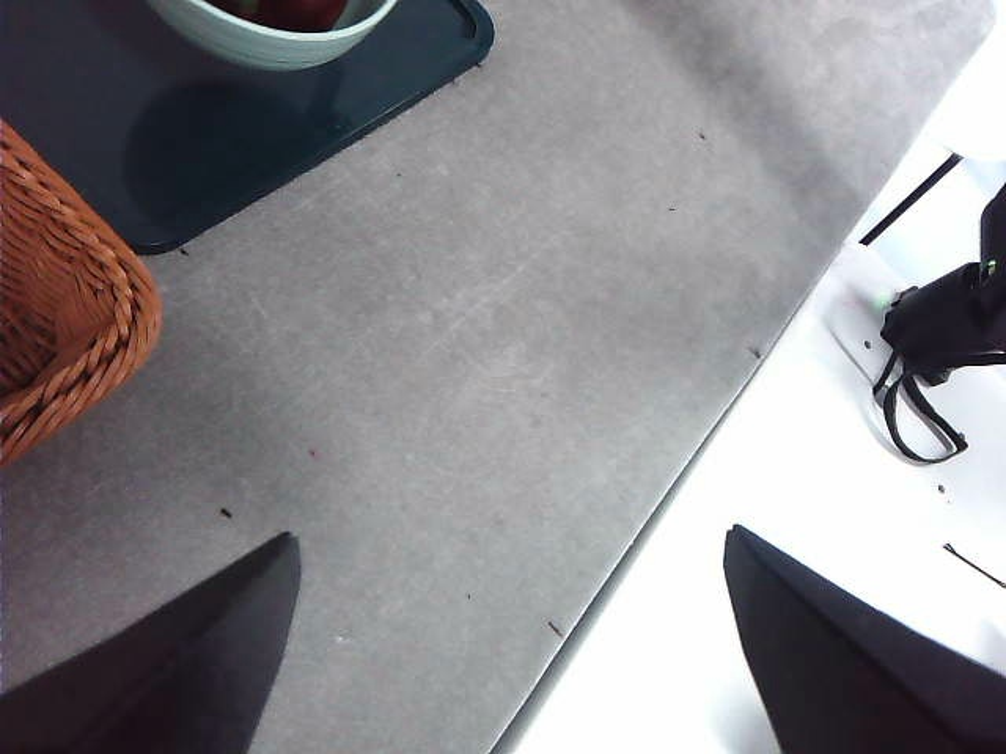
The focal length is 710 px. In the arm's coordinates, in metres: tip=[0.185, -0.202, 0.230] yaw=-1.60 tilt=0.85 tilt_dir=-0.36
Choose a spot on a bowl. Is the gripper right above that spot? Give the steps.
Bowl: pixel (253, 46)
Where the gripper would land: (350, 645)
Gap right in the image: about -0.070 m
Gap up in the image: about 0.217 m
Image right, in the arm's axes = (cos(yaw), sin(yaw)) = (cos(-1.60), sin(-1.60)) = (-0.029, -1.000)
Image up, in the arm's axes = (-sin(yaw), cos(yaw)) = (1.000, -0.029)
Move = gap right * image right + gap up * image up = -0.070 * (-0.029, -1.000) + 0.217 * (1.000, -0.029) = (0.219, 0.064) m
New position = tip + move = (0.185, -0.202) + (0.219, 0.064) = (0.404, -0.138) m
Distance to move = sqrt(0.219^2 + 0.064^2) = 0.228 m
Lined up (within 0.02 m)? 0.228 >= 0.02, so no
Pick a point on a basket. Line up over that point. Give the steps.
Basket: pixel (79, 297)
Where the gripper would land: (350, 645)
Gap right in the image: about -0.117 m
Gap up in the image: about 0.116 m
Image right, in the arm's axes = (cos(yaw), sin(yaw)) = (cos(-1.60), sin(-1.60)) = (-0.029, -1.000)
Image up, in the arm's axes = (-sin(yaw), cos(yaw)) = (1.000, -0.029)
Move = gap right * image right + gap up * image up = -0.117 * (-0.029, -1.000) + 0.116 * (1.000, -0.029) = (0.119, 0.114) m
New position = tip + move = (0.185, -0.202) + (0.119, 0.114) = (0.304, -0.088) m
Distance to move = sqrt(0.119^2 + 0.114^2) = 0.165 m
Lined up before the move (within 0.02 m)? 0.165 >= 0.02, so no
